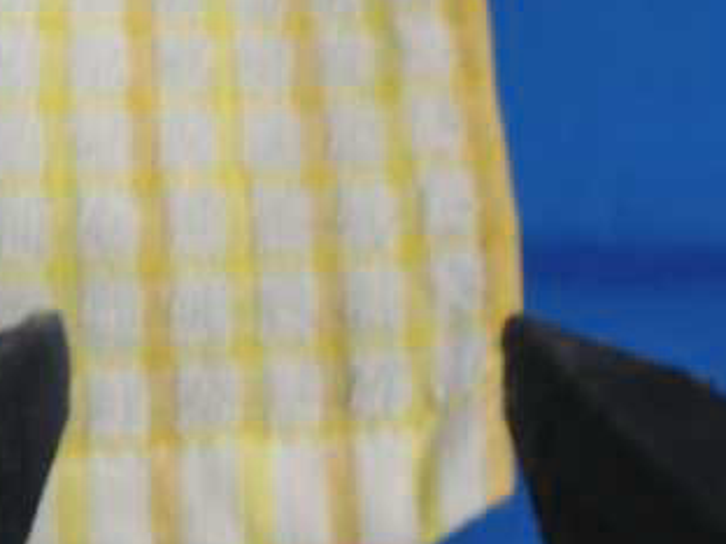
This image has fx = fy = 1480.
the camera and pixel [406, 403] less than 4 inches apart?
No
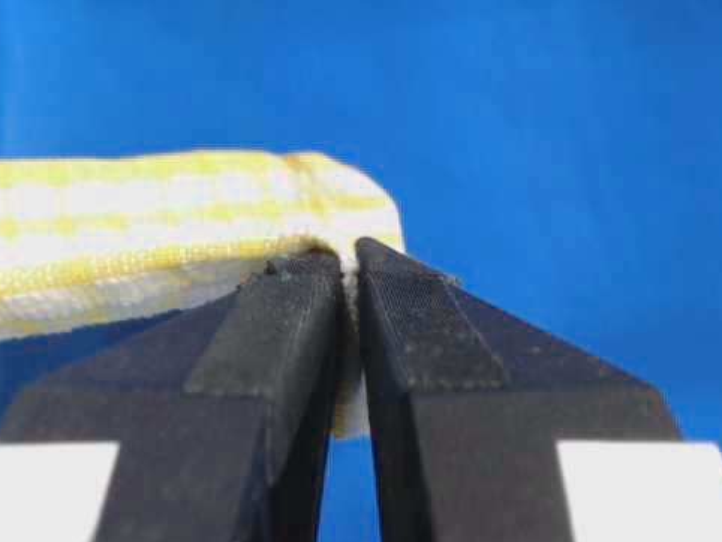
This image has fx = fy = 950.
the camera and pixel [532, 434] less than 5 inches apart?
Yes
